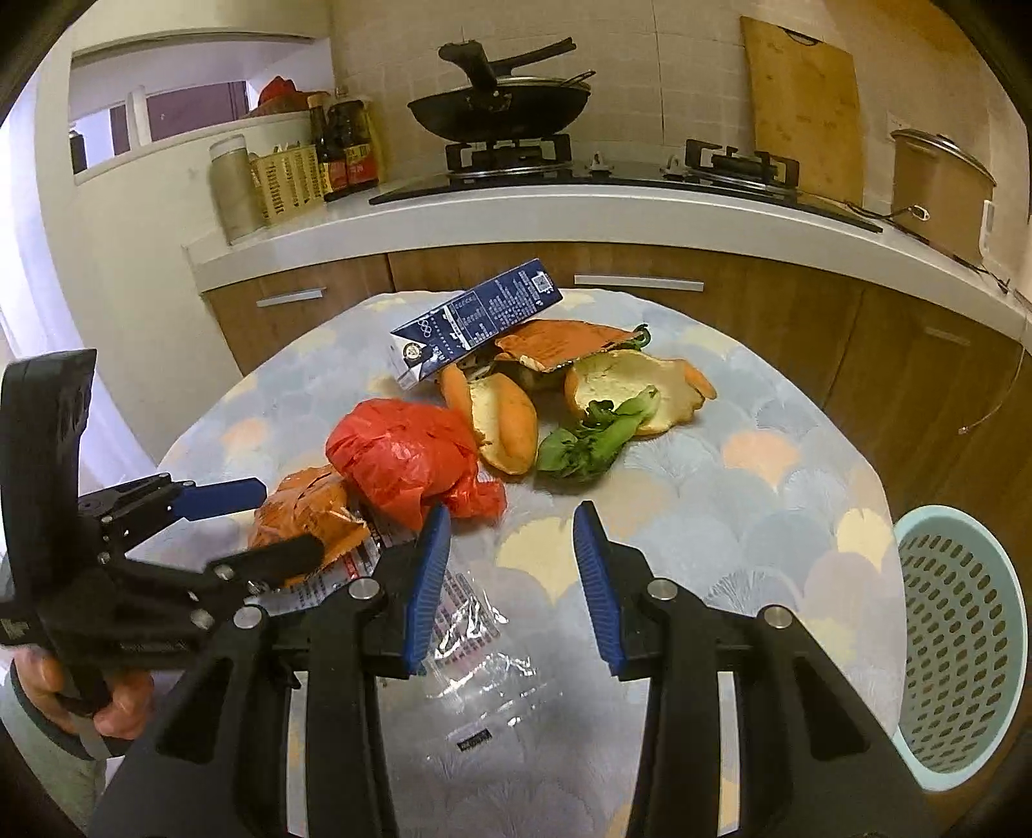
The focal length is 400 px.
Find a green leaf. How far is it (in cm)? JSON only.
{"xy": [593, 439], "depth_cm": 21.1}
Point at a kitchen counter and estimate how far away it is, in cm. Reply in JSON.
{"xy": [579, 218], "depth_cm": 36.2}
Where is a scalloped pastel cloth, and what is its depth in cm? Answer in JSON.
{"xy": [774, 465], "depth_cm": 21.3}
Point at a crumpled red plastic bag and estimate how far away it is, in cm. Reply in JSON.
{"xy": [406, 451], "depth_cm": 17.0}
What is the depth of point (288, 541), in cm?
13.9
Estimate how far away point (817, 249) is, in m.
0.31
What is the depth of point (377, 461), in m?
0.17
